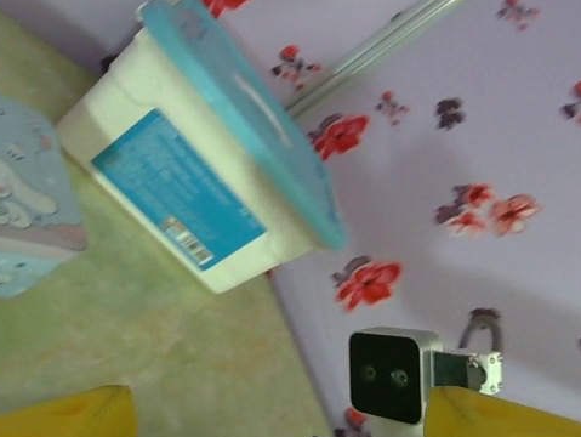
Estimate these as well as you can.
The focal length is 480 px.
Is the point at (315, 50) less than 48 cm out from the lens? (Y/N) N
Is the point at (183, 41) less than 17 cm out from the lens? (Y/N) N
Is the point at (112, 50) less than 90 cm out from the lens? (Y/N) Y
